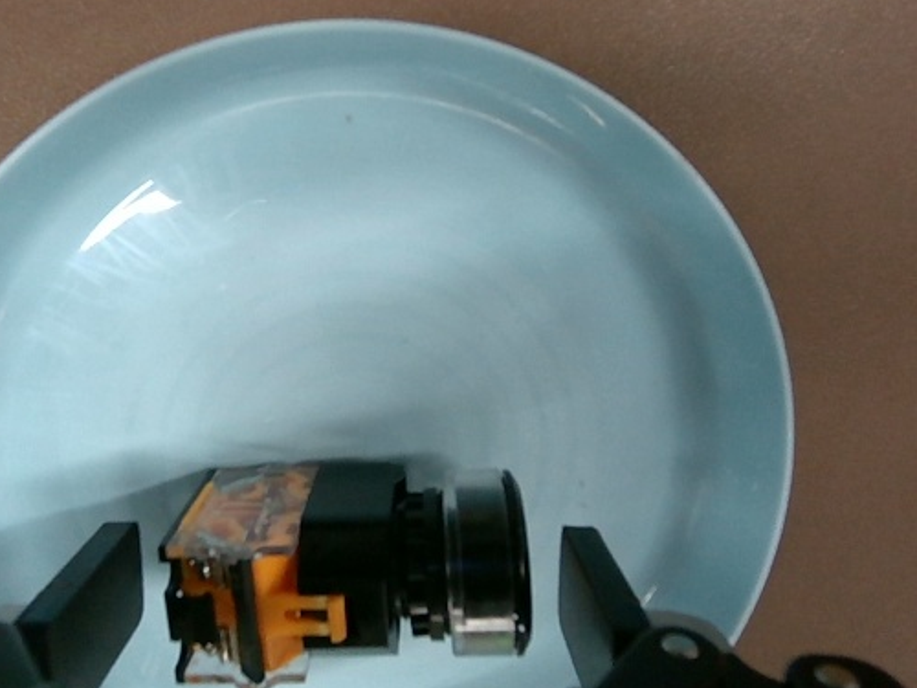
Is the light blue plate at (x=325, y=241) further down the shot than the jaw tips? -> no
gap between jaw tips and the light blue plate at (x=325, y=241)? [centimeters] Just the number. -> 7.6
